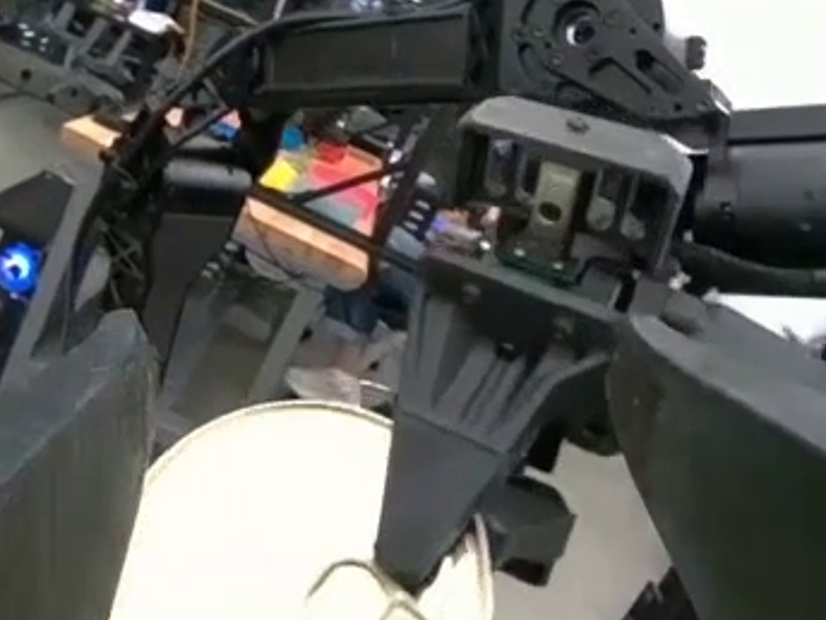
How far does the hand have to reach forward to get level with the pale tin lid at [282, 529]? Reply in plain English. The approach depth from the fingertips to the pale tin lid at [282, 529] is about 0.059 m.
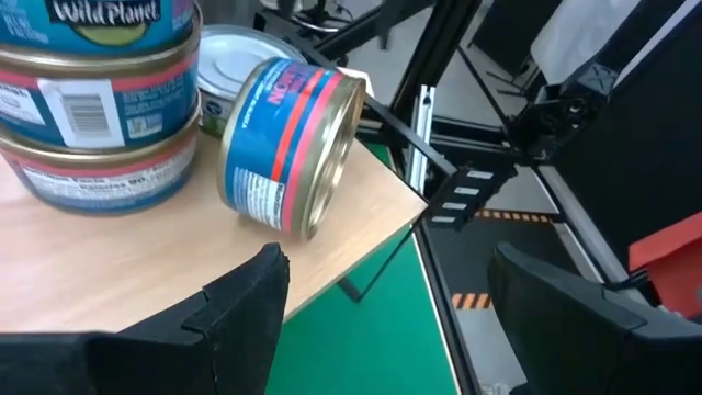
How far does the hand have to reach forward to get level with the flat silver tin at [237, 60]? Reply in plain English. The approach depth from the fingertips to the flat silver tin at [237, 60] is about 0.152 m.
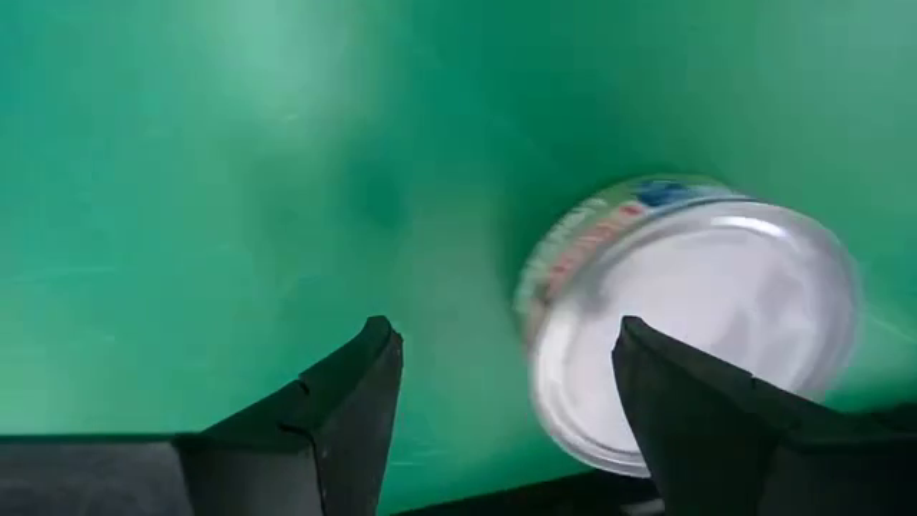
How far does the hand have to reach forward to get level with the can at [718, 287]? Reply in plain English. The approach depth from the fingertips to the can at [718, 287] is about 0.009 m.
